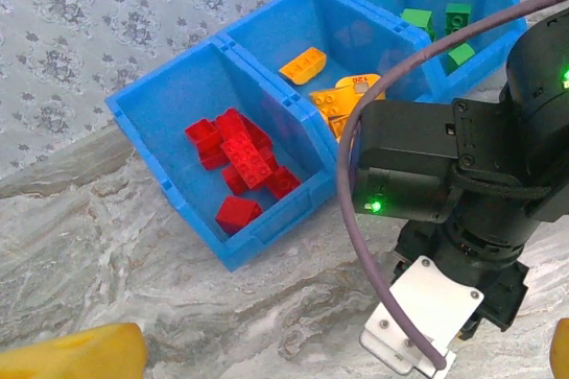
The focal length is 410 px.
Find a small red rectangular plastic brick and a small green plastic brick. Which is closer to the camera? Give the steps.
Small red rectangular plastic brick: at (237, 211), depth ≈ 44.8 cm
Small green plastic brick: at (463, 53), depth ≈ 53.1 cm
Depths: 44.8 < 53.1
Answer: small red rectangular plastic brick
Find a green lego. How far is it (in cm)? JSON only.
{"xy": [457, 13], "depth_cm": 52.7}
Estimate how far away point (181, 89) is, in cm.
50.3
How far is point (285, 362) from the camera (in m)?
0.386
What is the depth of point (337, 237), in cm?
45.1
